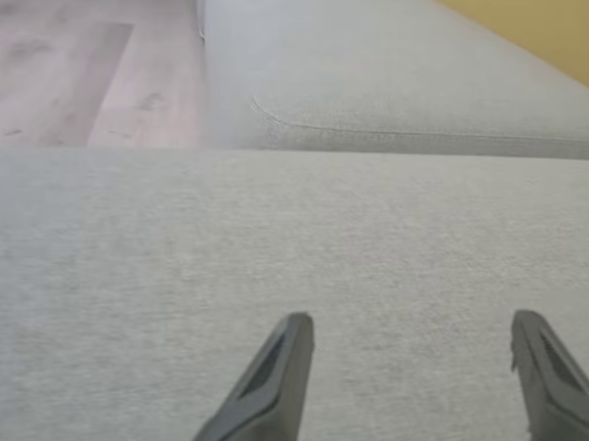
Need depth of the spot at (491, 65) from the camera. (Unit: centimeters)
68.7
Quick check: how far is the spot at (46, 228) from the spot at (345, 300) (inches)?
5.4
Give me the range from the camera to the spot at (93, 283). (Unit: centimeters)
21.4
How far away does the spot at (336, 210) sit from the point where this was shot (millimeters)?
275
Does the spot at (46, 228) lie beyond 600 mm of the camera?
no
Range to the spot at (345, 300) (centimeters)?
20.6
